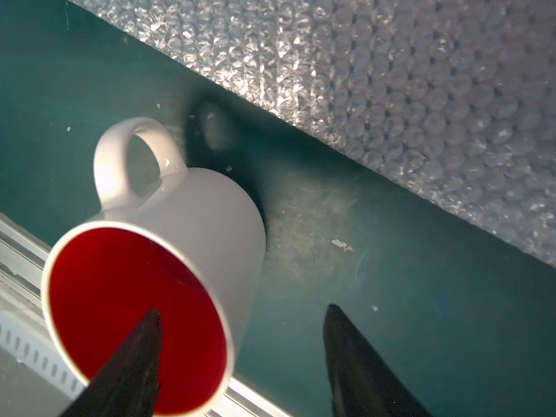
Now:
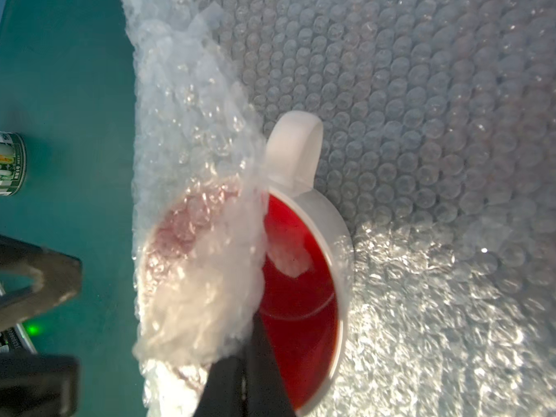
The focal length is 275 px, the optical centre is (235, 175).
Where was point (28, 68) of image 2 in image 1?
out of view
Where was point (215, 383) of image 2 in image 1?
on the gripper
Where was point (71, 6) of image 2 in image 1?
out of view
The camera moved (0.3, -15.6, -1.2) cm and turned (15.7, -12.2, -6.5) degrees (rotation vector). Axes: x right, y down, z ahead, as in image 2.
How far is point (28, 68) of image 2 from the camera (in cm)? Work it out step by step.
Match in image 1: out of view, so can't triangulate
Depth by eye ≈ 34.5 cm
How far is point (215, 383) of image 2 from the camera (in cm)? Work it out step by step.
Match in image 1: it moves with the camera, so can't triangulate
Depth by eye ≈ 6.5 cm
